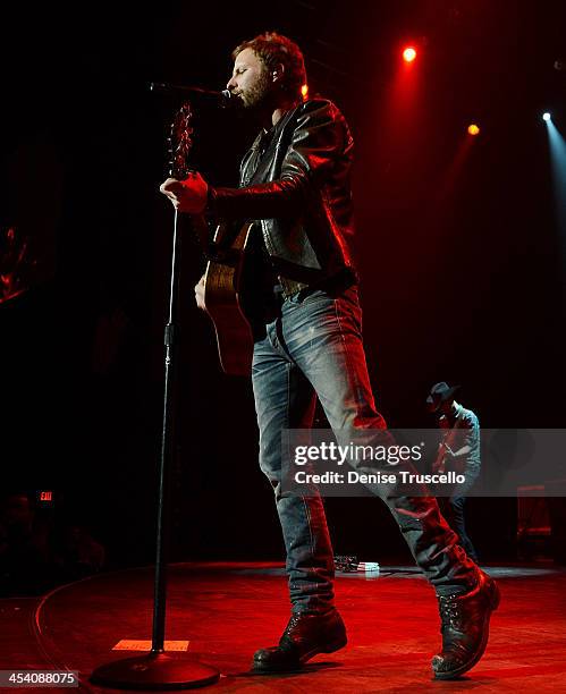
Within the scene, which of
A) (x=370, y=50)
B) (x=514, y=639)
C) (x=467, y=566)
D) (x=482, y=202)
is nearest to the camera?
(x=467, y=566)

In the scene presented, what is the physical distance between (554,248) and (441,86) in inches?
121

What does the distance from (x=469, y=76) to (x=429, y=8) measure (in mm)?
1411

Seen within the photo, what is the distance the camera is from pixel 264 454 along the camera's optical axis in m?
2.12

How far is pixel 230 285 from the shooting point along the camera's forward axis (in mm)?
2088

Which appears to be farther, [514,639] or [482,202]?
[482,202]

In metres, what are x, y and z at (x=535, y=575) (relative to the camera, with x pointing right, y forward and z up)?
(2.04, 5.58, -1.84)

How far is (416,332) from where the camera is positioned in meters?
10.6

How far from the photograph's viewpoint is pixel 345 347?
6.25ft

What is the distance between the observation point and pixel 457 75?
9805 millimetres

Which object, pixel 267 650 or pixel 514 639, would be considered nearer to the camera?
pixel 267 650

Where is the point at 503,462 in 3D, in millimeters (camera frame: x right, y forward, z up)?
(3434, 10805, -1796)

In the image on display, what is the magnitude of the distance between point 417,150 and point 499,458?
4.90 meters

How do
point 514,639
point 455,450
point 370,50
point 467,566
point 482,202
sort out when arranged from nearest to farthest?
point 467,566 < point 514,639 < point 455,450 < point 370,50 < point 482,202

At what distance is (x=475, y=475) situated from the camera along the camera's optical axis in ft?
21.0

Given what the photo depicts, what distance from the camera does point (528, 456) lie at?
10656 mm

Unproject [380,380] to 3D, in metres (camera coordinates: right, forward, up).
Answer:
(1.45, 10.26, -0.50)

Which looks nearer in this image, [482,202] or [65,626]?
[65,626]

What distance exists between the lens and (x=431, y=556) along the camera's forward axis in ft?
5.74

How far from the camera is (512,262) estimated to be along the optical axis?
1080cm

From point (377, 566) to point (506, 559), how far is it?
2.84 meters

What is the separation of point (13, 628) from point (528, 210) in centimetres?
1003

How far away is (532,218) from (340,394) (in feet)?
32.4
